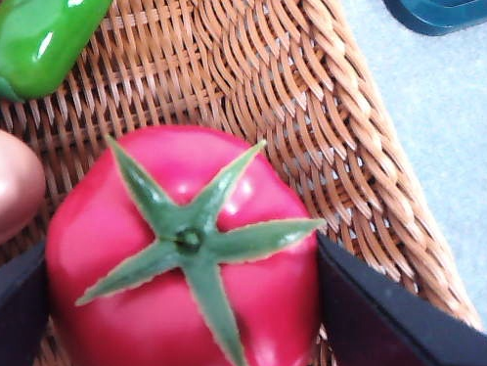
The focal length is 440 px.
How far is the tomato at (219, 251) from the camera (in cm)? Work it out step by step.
Physical size: about 6.7 cm
Edges: (46, 251), (315, 251)
Size in pixels = 315 - 46 = 269 px
Depth = focal length * physical size / size in pixels = 440 * 6.7 / 269 = 11.0 cm
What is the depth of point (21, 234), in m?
0.169
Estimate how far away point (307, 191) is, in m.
0.156
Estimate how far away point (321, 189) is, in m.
0.151
